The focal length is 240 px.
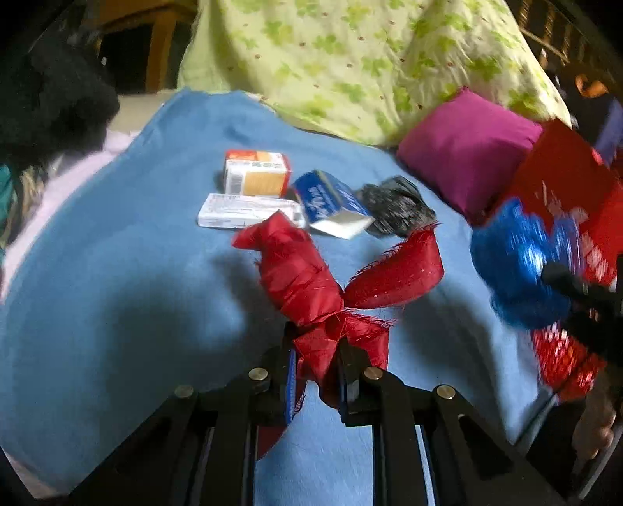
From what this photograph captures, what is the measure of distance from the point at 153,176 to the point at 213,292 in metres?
0.24

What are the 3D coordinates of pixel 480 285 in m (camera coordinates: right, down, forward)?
(0.246, 0.028, 0.282)

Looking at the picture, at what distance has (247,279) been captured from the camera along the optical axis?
20.1cm

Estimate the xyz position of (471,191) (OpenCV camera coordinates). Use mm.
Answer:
(348, -162, 414)

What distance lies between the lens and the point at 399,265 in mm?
110

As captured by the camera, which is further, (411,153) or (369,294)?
(411,153)

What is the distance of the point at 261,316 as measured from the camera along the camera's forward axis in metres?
0.18

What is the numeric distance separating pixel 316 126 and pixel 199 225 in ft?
1.90

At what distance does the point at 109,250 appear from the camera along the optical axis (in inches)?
6.96

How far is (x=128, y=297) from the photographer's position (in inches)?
6.06

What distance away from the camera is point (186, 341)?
0.15 meters

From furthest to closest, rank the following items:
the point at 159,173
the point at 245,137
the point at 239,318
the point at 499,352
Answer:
the point at 245,137 > the point at 159,173 > the point at 499,352 > the point at 239,318

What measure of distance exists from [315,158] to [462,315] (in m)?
0.37

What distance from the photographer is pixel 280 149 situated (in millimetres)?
428

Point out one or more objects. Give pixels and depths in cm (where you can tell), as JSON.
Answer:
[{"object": "green floral quilt", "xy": [351, 58]}, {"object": "red ribbon bow", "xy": [335, 288], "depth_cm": 11.3}]

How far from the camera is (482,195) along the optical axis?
398 millimetres

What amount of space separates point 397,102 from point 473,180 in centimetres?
54.7

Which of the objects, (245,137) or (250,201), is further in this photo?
(245,137)
